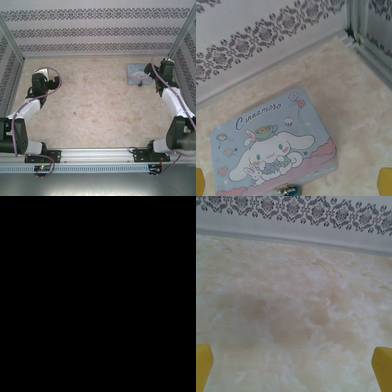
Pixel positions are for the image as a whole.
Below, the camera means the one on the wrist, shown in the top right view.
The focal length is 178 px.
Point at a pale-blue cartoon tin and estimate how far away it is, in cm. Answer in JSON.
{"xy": [272, 144], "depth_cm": 25.2}
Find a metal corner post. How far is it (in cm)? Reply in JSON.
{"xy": [356, 20], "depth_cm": 42.8}
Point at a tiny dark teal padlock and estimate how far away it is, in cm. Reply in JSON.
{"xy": [292, 194], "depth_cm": 25.7}
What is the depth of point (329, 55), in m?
0.409
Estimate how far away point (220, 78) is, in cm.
44.6
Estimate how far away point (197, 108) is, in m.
0.449
